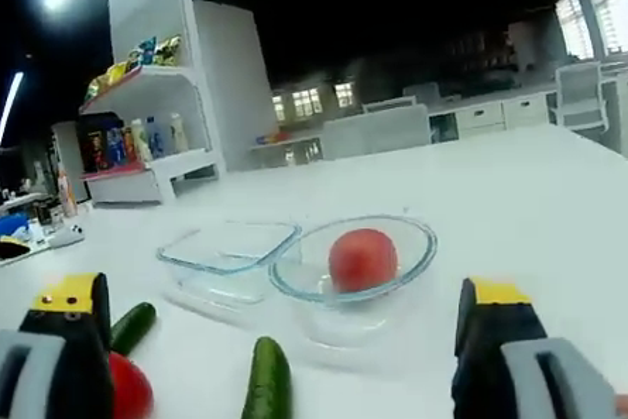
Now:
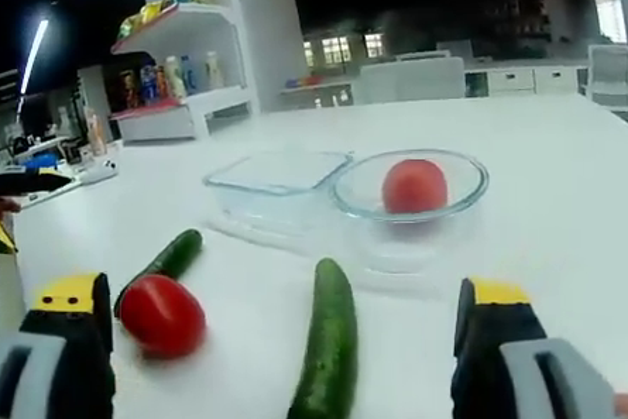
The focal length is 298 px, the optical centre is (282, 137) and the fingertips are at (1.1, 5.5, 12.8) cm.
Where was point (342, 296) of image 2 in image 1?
[276, 376]
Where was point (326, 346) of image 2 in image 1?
out of view
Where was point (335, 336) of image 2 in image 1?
[264, 414]
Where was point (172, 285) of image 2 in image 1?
[122, 361]
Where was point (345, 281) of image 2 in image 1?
[282, 360]
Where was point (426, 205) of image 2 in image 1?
[371, 279]
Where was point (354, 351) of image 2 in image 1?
out of view
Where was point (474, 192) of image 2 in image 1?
[422, 261]
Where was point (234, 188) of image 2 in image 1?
[183, 264]
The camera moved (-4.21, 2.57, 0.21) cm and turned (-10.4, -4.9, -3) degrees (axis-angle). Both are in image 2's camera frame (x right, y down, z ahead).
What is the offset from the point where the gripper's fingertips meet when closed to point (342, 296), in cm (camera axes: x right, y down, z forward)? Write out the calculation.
Match in image 1: (276, 376)
Lens distortion: too large to triangulate
Depth ≈ 19.0 cm
Right of the camera ≈ 4.3 cm
Down from the camera ≈ 11.6 cm
Offset = (right, down, depth) - fingertips = (4.3, 11.6, 19.0) - (1.1, 5.5, 12.8) = (3.2, 6.1, 6.2) cm
Would the fingertips close on that exact spot? no
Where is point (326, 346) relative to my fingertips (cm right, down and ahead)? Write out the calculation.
Match in image 1: out of view, so can't triangulate
Depth ≈ 14.6 cm
Right of the camera ≈ 2.7 cm
Down from the camera ≈ 12.7 cm
Offset = (right, down, depth) - fingertips = (2.7, 12.7, 14.6) - (1.1, 5.5, 12.8) = (1.6, 7.2, 1.8) cm
Would the fingertips close on that exact spot? no
